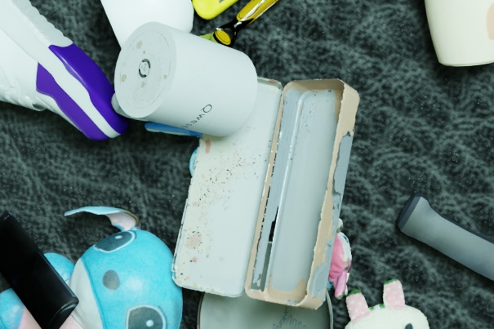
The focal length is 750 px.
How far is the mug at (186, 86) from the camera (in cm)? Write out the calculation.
Edges: (116, 63), (256, 98)
Physical size: about 13.1 cm
Size in pixels = sqrt((256 - 116)^2 + (98 - 63)^2) = 144 px
Depth = focal length * physical size / size in pixels = 750 * 13.1 / 144 = 68.2 cm
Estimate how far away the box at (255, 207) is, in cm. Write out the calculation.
Edges: (299, 80), (262, 301)
Physical size: about 21.3 cm
Size in pixels = sqrt((299 - 262)^2 + (301 - 80)^2) = 224 px
Depth = focal length * physical size / size in pixels = 750 * 21.3 / 224 = 71.3 cm
